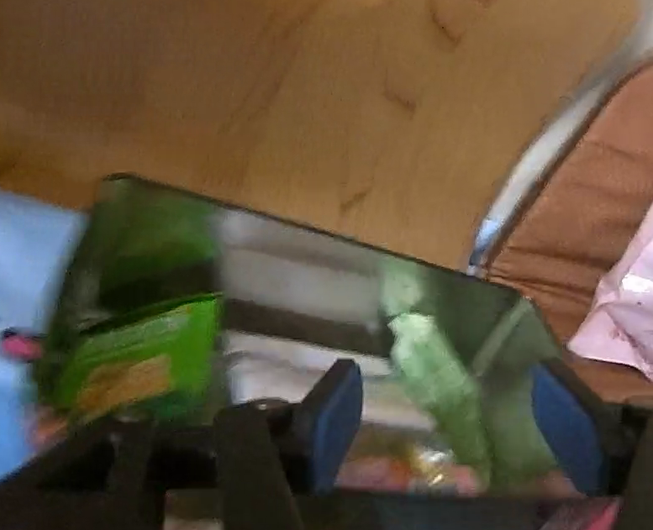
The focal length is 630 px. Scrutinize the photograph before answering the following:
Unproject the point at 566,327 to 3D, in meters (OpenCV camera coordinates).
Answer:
(0.175, 0.048, 0.437)

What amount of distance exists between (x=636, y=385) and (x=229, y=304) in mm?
304

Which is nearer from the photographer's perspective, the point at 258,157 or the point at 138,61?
the point at 138,61

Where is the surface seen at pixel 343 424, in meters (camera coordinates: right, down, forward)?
(0.003, 0.031, 0.119)

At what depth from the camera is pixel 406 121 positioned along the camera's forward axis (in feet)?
1.256

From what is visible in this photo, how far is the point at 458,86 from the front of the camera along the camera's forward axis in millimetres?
366

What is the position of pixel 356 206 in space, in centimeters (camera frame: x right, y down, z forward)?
(2.0, -4.0, 42.8)

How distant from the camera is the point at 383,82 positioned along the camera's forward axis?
0.360m

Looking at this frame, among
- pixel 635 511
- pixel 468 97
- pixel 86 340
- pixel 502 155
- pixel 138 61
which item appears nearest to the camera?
pixel 635 511

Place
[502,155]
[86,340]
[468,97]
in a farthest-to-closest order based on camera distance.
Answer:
[502,155] > [468,97] > [86,340]

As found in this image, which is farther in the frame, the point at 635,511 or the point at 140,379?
the point at 140,379

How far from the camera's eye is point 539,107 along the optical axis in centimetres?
38.1

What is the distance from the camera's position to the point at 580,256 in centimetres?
46.2

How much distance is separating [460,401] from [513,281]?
0.229 m

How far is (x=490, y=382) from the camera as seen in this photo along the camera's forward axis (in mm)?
300

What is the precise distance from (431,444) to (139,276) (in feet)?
0.461

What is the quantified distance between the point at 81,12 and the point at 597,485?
32.6 cm

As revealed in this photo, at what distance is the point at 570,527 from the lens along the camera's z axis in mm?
198

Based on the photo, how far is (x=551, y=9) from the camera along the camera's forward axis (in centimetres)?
32.6

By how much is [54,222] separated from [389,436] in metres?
0.210

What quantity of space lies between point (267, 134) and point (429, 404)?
7.90 inches

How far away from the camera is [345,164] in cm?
40.3

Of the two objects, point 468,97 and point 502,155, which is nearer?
point 468,97
